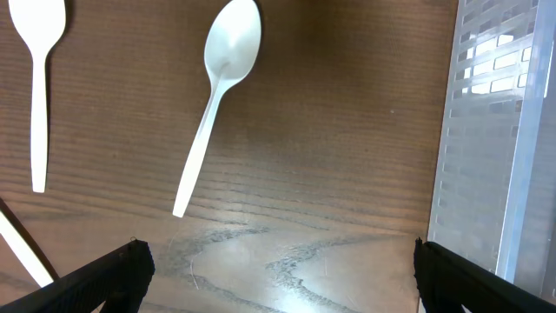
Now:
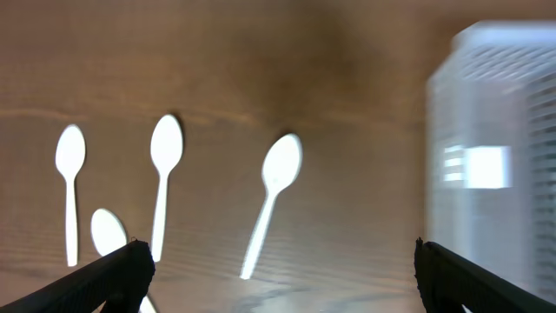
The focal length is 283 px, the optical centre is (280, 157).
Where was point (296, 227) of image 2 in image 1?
[253, 144]
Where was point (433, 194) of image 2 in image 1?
[448, 102]
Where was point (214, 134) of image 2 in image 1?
out of view
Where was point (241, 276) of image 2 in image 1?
[173, 214]
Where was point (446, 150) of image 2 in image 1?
[474, 40]
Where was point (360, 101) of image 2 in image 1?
out of view
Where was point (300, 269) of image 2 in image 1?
[257, 204]
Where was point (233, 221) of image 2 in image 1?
[157, 133]
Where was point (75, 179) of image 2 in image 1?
out of view
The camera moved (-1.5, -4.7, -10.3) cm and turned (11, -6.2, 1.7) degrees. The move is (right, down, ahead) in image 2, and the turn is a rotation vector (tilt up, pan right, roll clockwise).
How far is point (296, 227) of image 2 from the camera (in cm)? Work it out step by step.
In image 1: (253, 144)
Lens distortion: small
With the camera's turn undone = (253, 144) rotated by (-11, 6.2, -1.7) degrees = (284, 199)
Shift in y = 199 - 227 = -28 px
Pixels from centre = 199 - 157 = 42 px
Depth = (focal length * move down - pixels from centre * move ahead) / shift = (283 * (-4.7) - 42 * (-10.3)) / (-28) = (-1330.1 - (-432.6)) / (-28) = -897.5 / (-28) = 32.1 cm
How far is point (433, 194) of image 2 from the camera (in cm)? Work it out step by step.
In image 1: (448, 102)
Lens distortion: small
With the camera's turn undone = (448, 102) rotated by (-11, 6.2, -1.7) degrees = (487, 149)
Shift in x = 487 - 433 = 54 px
Pixels from centre = 487 - 280 = 207 px
Depth = (focal length * move right - pixels from centre * move ahead) / shift = (283 * (-1.5) - 207 * (-10.3)) / 54 = (-424.5 - (-2132.1)) / 54 = 1707.6 / 54 = 31.6 cm
